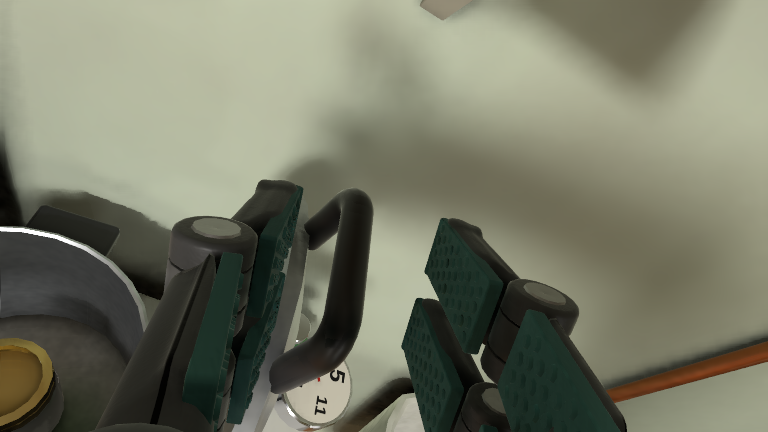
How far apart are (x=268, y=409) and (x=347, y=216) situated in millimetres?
91

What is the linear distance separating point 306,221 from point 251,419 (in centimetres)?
9.3

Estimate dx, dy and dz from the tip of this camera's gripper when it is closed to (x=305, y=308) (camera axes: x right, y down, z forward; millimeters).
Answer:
(-99, 102, 453)

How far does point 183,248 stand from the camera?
0.251ft

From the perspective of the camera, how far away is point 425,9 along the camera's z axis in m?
0.265

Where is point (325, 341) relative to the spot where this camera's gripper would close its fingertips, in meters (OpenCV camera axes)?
(-0.012, 0.018, 0.016)

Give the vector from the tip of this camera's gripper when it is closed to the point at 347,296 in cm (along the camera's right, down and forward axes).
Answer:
(-0.5, 0.4, 2.2)

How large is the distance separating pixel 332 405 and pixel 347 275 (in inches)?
6.51

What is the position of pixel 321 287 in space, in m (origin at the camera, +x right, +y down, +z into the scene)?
(-0.078, 0.089, 0.532)

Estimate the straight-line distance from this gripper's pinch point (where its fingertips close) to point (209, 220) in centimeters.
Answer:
5.5

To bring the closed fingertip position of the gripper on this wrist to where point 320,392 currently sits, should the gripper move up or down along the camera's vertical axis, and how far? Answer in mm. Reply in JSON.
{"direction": "down", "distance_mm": 92}

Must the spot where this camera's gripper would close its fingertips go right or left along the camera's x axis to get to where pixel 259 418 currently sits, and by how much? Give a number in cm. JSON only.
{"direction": "left", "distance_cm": 4.0}

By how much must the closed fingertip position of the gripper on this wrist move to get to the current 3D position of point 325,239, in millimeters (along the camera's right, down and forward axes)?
(-21, -13, 80)

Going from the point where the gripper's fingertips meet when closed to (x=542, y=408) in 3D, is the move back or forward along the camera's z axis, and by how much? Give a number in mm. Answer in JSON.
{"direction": "back", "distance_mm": 55}

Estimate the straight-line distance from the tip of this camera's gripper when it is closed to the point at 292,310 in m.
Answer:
0.062

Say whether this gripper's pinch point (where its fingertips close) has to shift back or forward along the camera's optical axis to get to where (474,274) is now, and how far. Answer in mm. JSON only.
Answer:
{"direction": "back", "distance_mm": 23}

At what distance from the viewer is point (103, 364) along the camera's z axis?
0.486 metres

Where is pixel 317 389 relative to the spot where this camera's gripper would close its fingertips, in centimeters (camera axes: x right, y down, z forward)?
(-3.6, 9.0, 15.4)

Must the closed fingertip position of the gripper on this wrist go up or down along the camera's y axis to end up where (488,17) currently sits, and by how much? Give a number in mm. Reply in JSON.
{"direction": "up", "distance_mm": 147}

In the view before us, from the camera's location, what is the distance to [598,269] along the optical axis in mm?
426
